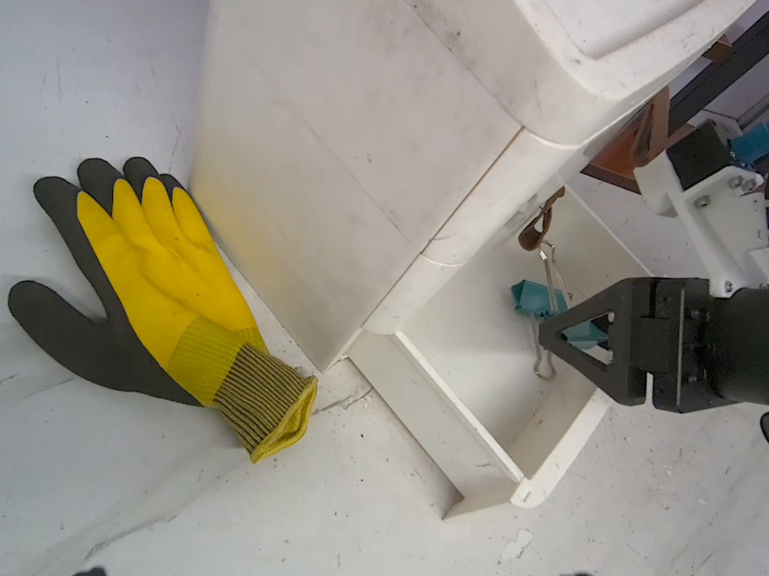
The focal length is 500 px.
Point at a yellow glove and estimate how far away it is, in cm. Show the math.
Position in the image: (190, 316)
Opposite edges: (145, 347), (235, 286)
Size in the image = √((235 - 145)² + (347 - 286)²) = 109 px
Real size ≈ 7.5 cm
Depth = focal length × real size / size in the image = 500 × 7.5 / 109 = 34.4 cm
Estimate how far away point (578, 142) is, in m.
0.181
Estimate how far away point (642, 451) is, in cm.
44.1
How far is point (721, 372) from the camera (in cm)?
26.6
